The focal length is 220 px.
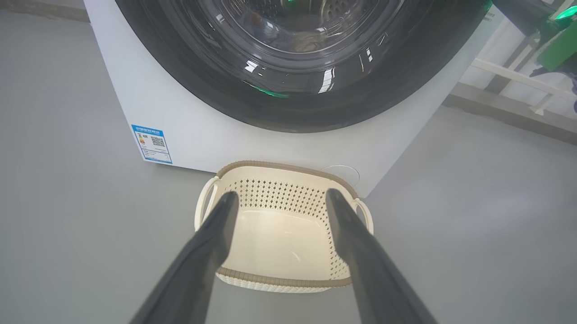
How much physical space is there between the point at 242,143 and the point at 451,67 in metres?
0.390

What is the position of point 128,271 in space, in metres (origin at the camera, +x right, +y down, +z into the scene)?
(-0.289, 0.204, 0.390)

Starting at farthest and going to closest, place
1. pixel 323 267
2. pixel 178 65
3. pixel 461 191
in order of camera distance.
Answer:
pixel 461 191 > pixel 323 267 > pixel 178 65

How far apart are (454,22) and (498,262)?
637 mm

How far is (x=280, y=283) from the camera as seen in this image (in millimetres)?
310

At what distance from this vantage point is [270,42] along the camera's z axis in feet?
1.153

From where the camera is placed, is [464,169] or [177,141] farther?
[464,169]

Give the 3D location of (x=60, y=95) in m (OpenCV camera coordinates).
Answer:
(-0.704, -0.201, 0.645)

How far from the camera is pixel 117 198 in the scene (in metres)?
0.480

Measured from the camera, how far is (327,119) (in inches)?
14.10

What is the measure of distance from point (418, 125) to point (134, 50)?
0.499m

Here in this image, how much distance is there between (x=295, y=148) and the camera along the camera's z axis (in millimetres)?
472

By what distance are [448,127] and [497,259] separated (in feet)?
2.228

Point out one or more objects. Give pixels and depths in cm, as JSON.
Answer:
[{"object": "white washing machine", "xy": [180, 122], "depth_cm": 43.4}, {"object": "basket", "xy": [278, 168], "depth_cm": 45.8}, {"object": "washing machine door", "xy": [292, 98], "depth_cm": 35.0}, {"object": "blue label", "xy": [153, 144], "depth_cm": 48.6}]

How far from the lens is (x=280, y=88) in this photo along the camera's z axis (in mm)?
350

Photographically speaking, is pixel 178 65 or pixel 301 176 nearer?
pixel 178 65

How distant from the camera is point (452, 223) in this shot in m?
0.615

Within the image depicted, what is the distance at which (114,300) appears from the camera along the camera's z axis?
0.356 m
